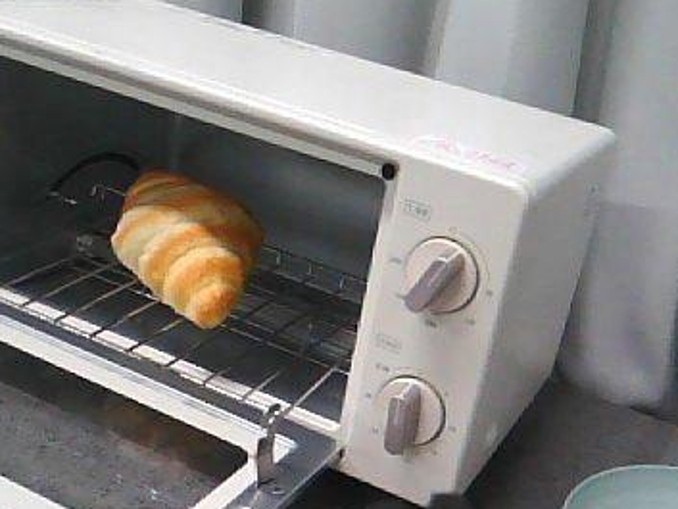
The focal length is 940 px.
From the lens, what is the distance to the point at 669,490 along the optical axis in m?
0.553

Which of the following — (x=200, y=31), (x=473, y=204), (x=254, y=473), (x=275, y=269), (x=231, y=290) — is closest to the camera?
(x=473, y=204)

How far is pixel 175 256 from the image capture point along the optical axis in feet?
1.748

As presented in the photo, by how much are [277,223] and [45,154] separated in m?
0.177

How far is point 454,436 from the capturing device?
0.466m

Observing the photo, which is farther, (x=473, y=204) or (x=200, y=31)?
(x=200, y=31)

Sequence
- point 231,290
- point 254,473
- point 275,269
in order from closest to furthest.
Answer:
point 254,473 < point 231,290 < point 275,269

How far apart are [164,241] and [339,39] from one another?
27.8cm

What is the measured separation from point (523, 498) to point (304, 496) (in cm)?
13.6

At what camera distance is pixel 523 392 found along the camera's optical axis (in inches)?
22.01

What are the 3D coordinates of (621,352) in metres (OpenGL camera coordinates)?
(0.223, -0.077, -0.726)

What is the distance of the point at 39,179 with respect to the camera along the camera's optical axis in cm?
63.1

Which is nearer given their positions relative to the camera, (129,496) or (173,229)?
(129,496)

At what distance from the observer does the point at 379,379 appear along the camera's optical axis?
1.558 ft

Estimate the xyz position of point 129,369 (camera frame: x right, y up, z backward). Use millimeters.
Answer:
(-117, -65, -538)

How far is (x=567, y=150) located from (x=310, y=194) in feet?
0.822

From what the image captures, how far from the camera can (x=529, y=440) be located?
2.044ft

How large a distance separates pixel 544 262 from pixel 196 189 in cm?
21.1

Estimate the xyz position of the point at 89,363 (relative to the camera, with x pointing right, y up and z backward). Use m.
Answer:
(-0.139, -0.062, -0.540)

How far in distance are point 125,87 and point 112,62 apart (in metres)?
0.014

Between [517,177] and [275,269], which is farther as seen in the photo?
[275,269]

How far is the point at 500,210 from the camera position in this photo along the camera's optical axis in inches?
16.80

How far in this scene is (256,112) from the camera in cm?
47.9
